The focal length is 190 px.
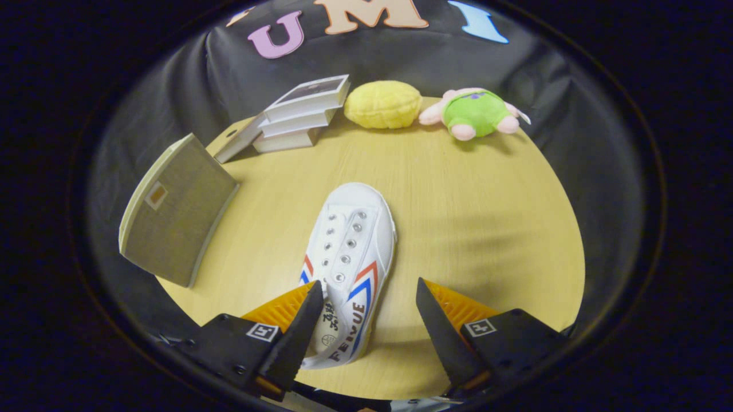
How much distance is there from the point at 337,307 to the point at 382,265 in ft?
0.20

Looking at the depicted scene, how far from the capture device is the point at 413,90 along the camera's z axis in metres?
0.31

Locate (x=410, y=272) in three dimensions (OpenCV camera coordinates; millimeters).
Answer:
(43, 75, 197)

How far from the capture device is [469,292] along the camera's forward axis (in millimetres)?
169

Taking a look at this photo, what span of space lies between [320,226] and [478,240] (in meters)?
0.19

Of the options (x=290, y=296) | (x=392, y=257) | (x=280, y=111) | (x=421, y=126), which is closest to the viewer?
(x=290, y=296)

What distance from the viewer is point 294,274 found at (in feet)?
0.70

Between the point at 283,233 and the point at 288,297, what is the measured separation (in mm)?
158

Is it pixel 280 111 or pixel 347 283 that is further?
pixel 280 111

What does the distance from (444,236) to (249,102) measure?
3.690 ft

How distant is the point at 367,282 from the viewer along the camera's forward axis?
159 millimetres

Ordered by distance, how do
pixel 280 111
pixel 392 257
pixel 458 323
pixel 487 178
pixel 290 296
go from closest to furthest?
pixel 458 323 → pixel 290 296 → pixel 392 257 → pixel 487 178 → pixel 280 111

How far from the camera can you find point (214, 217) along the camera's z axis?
0.28m

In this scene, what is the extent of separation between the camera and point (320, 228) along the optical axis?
200 millimetres

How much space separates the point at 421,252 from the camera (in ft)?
0.69

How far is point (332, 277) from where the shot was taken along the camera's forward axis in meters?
0.16

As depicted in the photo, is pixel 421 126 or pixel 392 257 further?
pixel 421 126

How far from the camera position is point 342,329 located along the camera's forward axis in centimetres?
12.9

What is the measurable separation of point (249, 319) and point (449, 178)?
11.84 inches

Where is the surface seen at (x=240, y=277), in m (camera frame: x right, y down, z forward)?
(-0.200, 0.113, 0.220)

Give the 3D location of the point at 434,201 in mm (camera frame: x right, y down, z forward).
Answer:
(86, -18, 247)

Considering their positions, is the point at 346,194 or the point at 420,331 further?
the point at 346,194

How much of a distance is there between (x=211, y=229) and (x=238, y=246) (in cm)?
10.6
